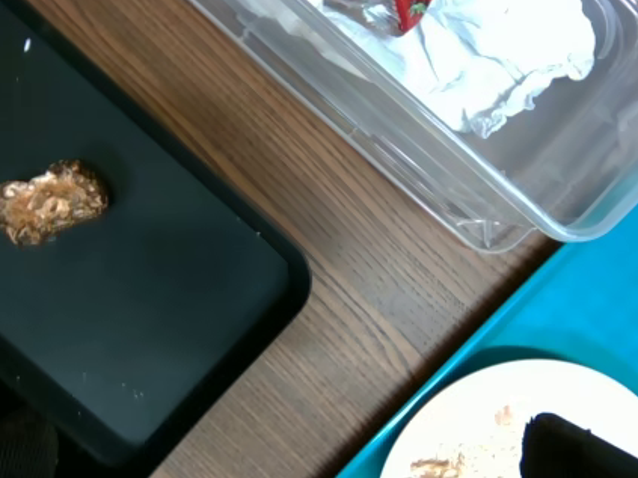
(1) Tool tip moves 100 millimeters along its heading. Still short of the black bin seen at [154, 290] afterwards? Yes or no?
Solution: yes
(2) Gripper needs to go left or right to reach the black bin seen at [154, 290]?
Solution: My answer: left.
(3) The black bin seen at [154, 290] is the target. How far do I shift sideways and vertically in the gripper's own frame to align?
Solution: You'd move 83 millimeters to the left and 75 millimeters down.
